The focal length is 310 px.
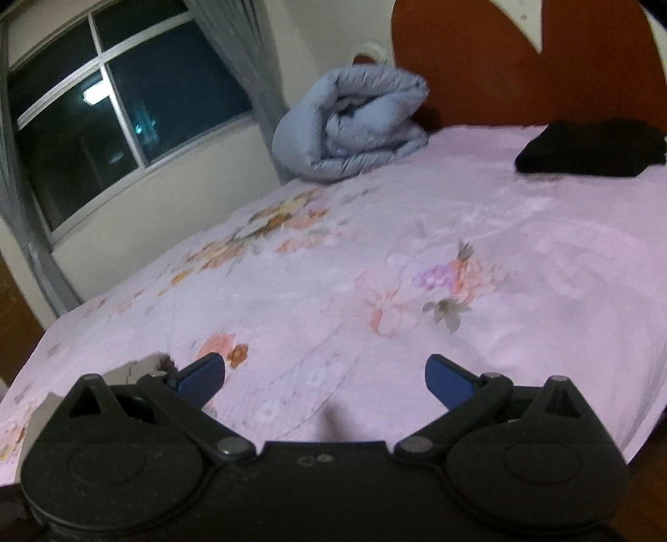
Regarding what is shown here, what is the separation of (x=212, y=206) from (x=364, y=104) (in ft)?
3.829

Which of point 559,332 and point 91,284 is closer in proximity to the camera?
point 559,332

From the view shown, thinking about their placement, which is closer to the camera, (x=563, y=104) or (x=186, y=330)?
(x=186, y=330)

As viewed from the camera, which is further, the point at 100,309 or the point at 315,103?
the point at 100,309

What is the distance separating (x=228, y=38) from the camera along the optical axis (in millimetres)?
1308

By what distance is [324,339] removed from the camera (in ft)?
0.936

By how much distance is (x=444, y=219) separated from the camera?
0.410m

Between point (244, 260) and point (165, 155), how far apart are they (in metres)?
1.453

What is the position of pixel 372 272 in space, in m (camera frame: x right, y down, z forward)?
(0.051, -0.015, 0.355)

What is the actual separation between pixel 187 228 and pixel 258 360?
1635mm

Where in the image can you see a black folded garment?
(592, 148)

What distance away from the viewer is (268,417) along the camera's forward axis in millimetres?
228

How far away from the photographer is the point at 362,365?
0.790ft

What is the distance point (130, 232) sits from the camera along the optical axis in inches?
61.48

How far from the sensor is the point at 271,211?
919mm

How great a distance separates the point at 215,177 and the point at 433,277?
168.5cm

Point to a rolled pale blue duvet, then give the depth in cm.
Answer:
(350, 125), 83.4 cm

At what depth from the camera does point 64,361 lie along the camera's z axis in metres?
0.587

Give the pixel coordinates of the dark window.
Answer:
(104, 121)

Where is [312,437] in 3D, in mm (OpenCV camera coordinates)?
(-11, 104, 196)
